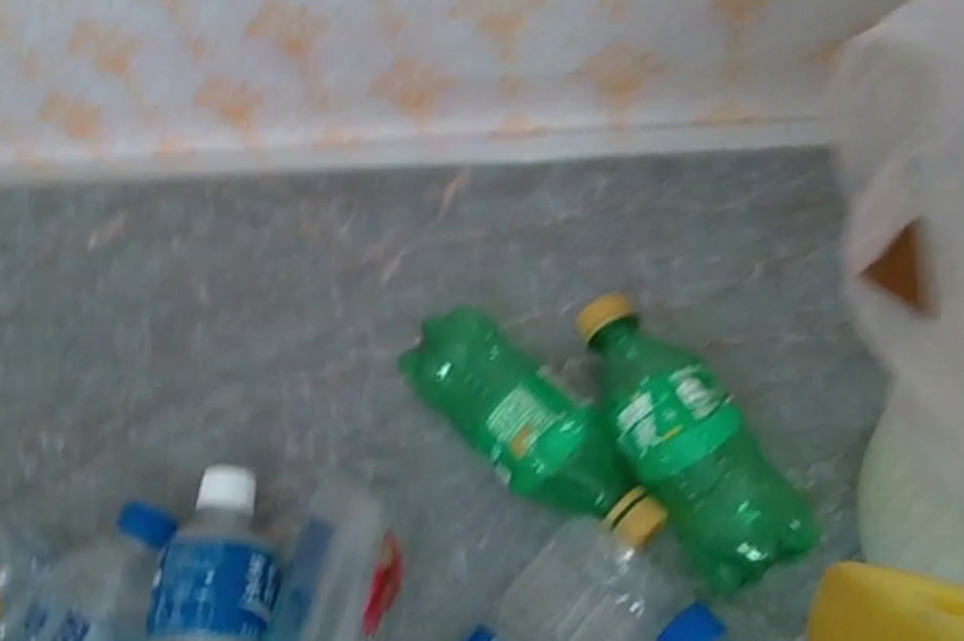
(1) Want the green bottle at (741, 520) farther from the image centre? Push it from which side, right or left?
(A) right
(B) left
Solution: (B) left
(2) Which side should I shove the green bottle at (741, 520) from, left or right, so it slides out of the frame across the closer side edge?
(A) left
(B) right
Solution: (A) left
